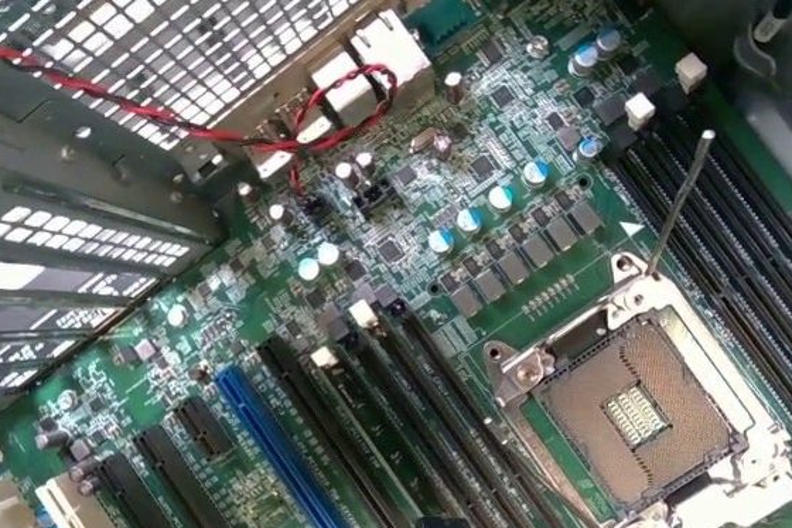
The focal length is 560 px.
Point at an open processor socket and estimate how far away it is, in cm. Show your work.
Pixel: (638, 409)
Edge pixels: (553, 482), (730, 361)
Span in pixels = √((730 − 553)² + (482 − 361)²) = 214 px
Real span ≈ 7.6 cm
Distance from the camera = focal length × real span / span in pixels = 560 × 7.6 / 214 = 19.9 cm
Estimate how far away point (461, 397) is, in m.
0.20
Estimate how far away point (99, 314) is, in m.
0.21
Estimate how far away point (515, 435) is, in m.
0.21
